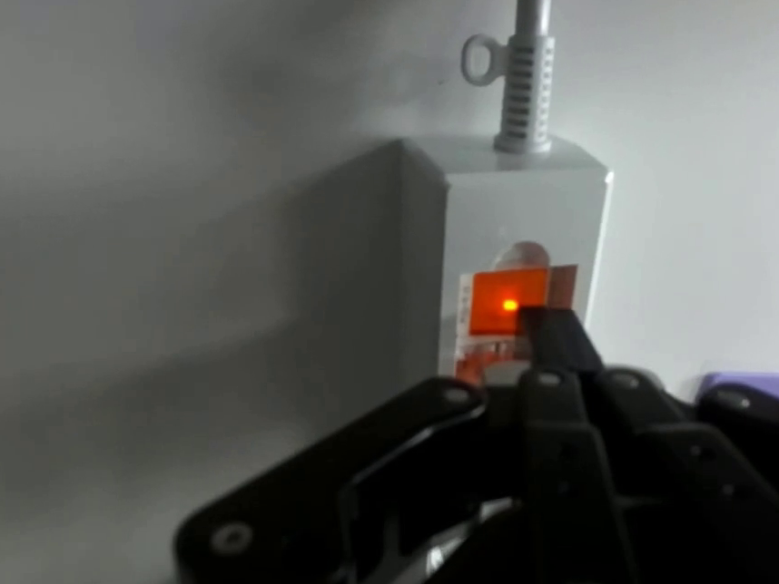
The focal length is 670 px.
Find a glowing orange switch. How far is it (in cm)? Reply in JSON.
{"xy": [513, 288], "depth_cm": 18.3}
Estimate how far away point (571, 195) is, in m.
0.171
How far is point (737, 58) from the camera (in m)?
0.213
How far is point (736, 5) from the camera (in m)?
0.205
